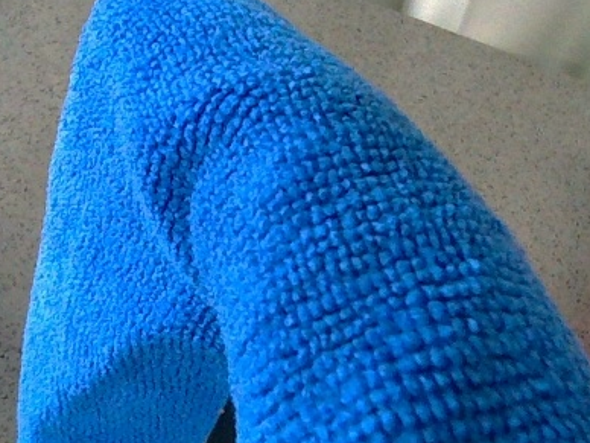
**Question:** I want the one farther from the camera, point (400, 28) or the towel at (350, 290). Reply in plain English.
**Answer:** My answer is point (400, 28).

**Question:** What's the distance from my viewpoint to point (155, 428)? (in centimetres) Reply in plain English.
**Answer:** Point (155, 428) sits about 11.7 centimeters away.

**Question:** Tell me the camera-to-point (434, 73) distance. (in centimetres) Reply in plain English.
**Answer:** 45.2 centimeters.

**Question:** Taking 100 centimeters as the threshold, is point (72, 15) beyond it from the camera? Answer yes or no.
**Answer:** No.

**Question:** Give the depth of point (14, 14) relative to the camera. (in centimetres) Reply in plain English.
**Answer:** It's about 45.0 centimeters away.

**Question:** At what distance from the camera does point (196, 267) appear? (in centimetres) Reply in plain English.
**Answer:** Approximately 7.6 centimeters.

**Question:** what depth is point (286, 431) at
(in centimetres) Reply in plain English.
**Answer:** About 6.0 centimeters from the camera.

